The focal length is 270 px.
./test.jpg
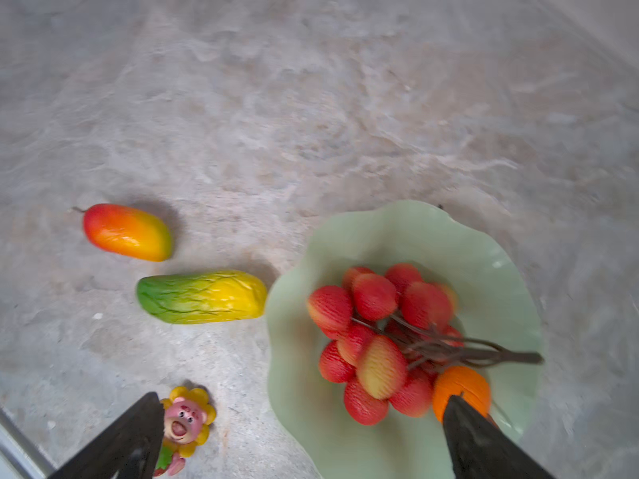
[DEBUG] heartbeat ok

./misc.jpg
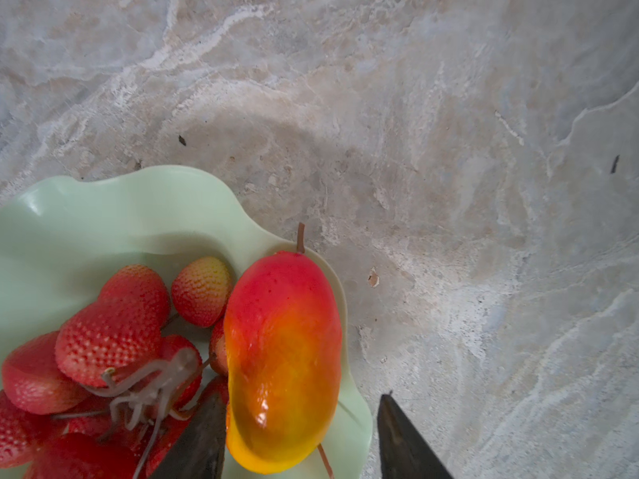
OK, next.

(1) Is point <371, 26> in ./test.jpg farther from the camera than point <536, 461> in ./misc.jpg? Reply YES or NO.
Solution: YES.
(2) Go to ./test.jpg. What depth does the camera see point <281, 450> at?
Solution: 25.9 centimetres.
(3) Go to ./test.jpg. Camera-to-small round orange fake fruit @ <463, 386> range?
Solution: 21.5 centimetres.
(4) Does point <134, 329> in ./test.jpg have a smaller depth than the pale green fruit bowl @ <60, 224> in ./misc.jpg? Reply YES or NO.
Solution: NO.
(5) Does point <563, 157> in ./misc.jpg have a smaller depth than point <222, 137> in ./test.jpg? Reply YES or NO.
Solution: YES.
